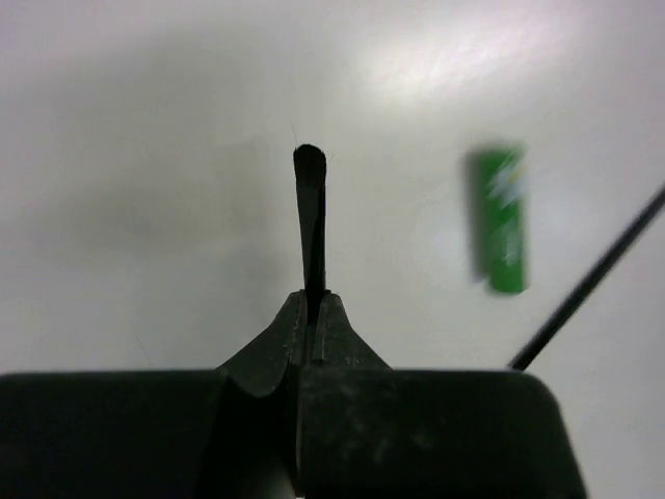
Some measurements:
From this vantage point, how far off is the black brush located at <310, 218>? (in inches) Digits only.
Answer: 4.9
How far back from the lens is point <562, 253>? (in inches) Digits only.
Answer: 7.8
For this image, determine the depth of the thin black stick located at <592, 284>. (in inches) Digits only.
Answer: 8.1
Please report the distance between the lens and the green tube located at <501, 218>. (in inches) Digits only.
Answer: 6.9
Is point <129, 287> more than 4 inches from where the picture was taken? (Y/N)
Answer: Y
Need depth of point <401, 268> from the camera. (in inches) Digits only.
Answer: 7.7
